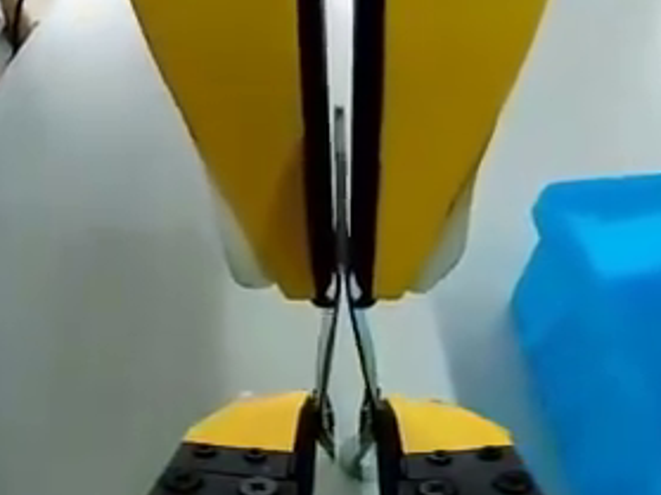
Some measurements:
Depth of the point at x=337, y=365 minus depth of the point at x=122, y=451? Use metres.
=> 0.023 m
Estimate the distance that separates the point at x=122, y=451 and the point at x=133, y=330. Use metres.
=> 0.044 m
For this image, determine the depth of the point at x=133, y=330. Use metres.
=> 0.164 m
